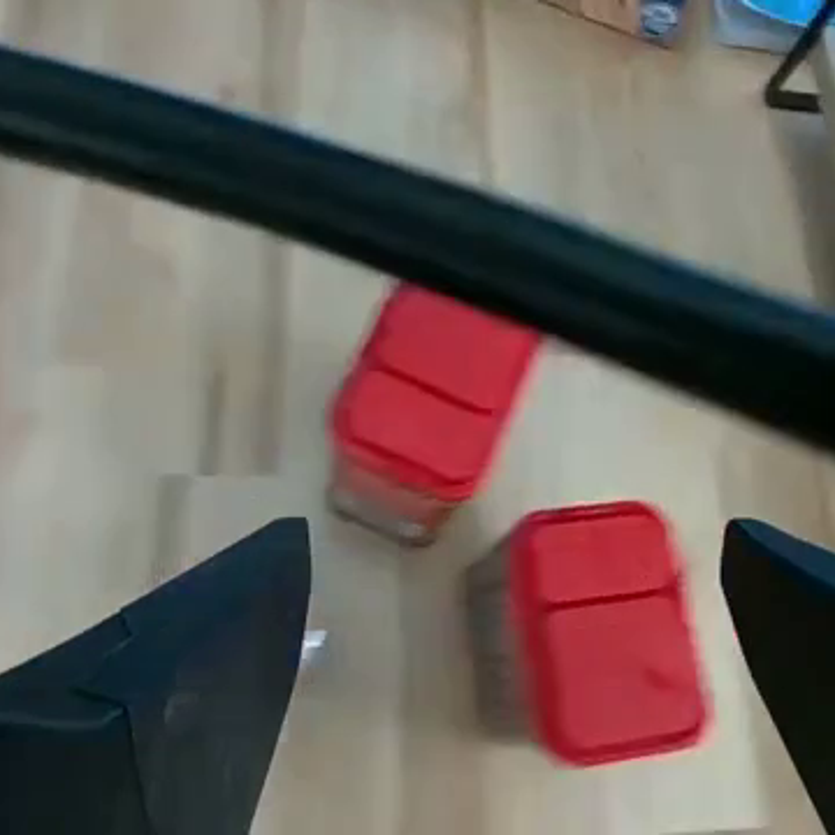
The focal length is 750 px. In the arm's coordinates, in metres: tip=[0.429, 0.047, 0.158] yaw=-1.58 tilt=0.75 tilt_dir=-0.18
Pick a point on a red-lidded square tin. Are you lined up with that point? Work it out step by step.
Red-lidded square tin: pixel (578, 611)
Spot straight below the gripper: (405, 648)
Error right in the picture ≈ 0.038 m
Error up in the picture ≈ 0.004 m
Picture right, in the arm's axes = (cos(yaw), sin(yaw)) = (cos(-1.58), sin(-1.58)) = (-0.009, -1.000)
Picture up, in the arm's axes = (-sin(yaw), cos(yaw)) = (1.000, -0.009)
Move = error right × picture right + error up × picture up = 0.038 × (-0.009, -1.000) + 0.004 × (1.000, -0.009) = (0.004, -0.038) m
Target = tip + move = (0.429, 0.047) + (0.004, -0.038) = (0.433, 0.009) m
Distance to move = √(0.004² + (-0.038)²) = 0.038 m
Lined up (within 0.02 m)? 0.038 ≥ 0.02, so no
